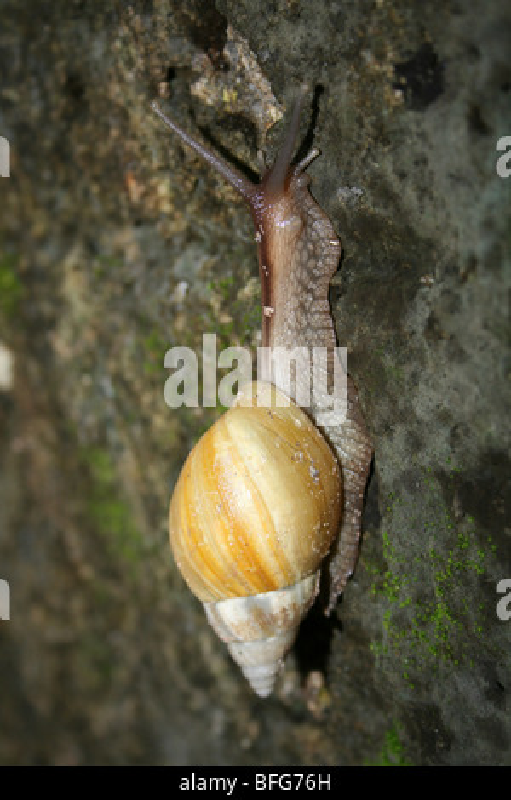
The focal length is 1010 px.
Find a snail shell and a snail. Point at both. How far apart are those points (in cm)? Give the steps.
Snail shell: at (258, 525), depth ~ 17.6 cm
Snail: at (275, 446), depth ~ 17.9 cm
Offset across the image ~ 1.4 cm
Depth offset = 17.9 - 17.6 = 0.3 cm
Straight-line distance = sqrt(offset across the image**2 + depth offset**2) = sqrt(1.4**2 + 0.3**2) = 1.4 cm
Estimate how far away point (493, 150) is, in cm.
16.5
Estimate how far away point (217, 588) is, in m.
0.183
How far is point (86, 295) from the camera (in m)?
0.251
